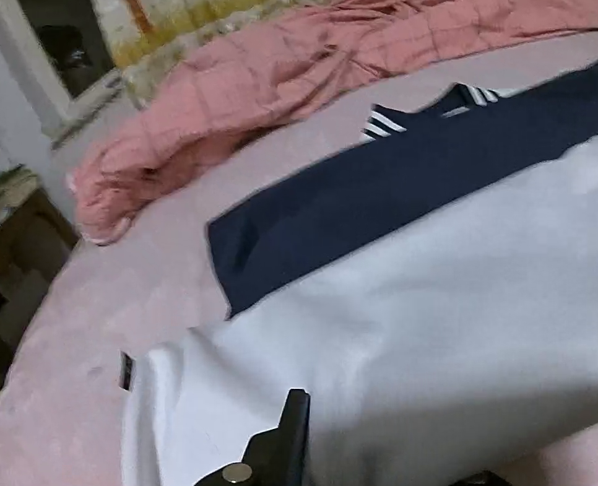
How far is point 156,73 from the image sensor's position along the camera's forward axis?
3.846 ft

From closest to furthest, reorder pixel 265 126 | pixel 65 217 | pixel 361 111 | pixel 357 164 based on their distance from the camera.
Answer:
pixel 357 164 → pixel 361 111 → pixel 265 126 → pixel 65 217

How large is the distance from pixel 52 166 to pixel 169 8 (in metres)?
0.801

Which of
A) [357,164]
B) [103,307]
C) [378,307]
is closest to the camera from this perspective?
[378,307]

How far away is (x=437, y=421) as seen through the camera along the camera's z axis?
8.4 centimetres

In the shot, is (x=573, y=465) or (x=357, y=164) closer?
(x=573, y=465)

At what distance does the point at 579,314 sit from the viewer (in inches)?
3.70

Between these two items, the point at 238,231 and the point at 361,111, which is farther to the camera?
the point at 361,111

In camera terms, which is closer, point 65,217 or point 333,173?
point 333,173

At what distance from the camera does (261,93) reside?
2.322ft

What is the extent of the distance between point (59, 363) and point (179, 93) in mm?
522

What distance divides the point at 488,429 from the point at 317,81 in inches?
29.89

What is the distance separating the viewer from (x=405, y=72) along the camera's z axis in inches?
28.54

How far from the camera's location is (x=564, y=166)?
6.61 inches

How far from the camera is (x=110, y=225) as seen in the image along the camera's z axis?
692 mm

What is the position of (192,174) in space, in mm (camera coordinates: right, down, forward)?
(-216, -142, 748)

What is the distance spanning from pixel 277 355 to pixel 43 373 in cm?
44.5

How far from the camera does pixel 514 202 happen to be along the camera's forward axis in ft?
0.542

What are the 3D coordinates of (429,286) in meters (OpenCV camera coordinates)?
(0.052, 0.017, 0.146)

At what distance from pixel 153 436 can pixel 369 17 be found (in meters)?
1.023

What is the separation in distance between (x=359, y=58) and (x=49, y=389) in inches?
31.85

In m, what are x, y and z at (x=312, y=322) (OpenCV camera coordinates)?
(0.006, 0.034, 0.159)

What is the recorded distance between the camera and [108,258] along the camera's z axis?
62.5 cm
